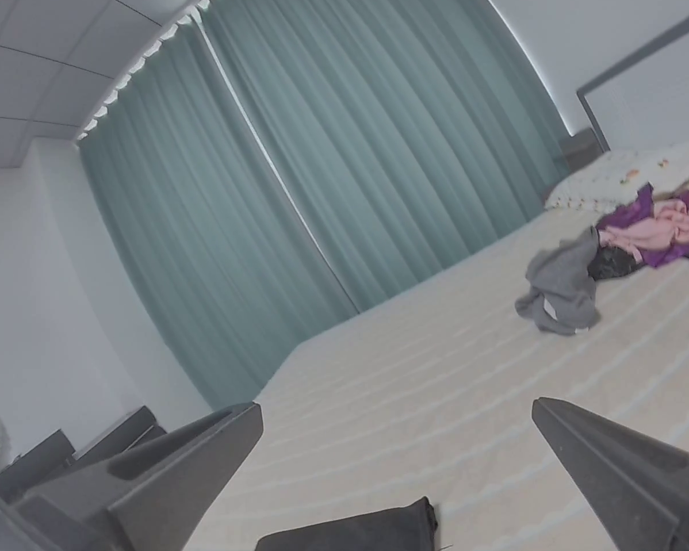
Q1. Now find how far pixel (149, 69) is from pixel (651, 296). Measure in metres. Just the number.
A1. 3.02

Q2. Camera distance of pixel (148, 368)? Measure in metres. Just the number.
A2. 2.09

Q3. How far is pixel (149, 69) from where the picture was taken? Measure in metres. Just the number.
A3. 1.82

